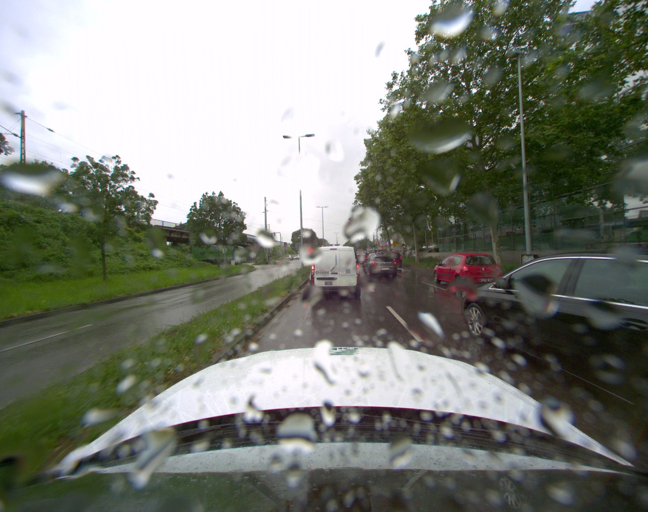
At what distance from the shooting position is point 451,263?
10.9 m

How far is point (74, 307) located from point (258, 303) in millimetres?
8081

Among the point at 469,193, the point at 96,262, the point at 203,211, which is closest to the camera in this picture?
the point at 469,193

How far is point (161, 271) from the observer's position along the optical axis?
2327 centimetres

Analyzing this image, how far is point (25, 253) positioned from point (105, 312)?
371 inches

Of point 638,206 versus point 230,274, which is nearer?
point 638,206

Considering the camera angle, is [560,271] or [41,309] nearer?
[560,271]

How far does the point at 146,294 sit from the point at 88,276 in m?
7.72

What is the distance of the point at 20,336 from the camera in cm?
841

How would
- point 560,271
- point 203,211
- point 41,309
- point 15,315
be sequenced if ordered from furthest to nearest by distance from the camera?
point 203,211
point 41,309
point 15,315
point 560,271

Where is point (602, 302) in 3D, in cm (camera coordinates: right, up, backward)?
(261, -43, -232)

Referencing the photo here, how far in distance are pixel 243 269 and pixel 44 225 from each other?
15.7m

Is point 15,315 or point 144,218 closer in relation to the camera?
point 15,315

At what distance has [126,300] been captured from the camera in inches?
463

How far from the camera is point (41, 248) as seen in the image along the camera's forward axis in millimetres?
19166

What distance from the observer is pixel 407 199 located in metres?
26.7

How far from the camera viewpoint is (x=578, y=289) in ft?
9.10

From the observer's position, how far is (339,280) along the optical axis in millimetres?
8402

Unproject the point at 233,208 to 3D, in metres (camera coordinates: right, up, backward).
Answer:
(-10.15, 5.30, -29.18)

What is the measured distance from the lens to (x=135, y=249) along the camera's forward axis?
26.6m

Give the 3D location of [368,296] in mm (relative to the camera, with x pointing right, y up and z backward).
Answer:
(1464, -1314, -8484)

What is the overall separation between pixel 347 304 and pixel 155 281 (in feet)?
45.4

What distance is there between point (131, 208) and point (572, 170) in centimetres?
2194
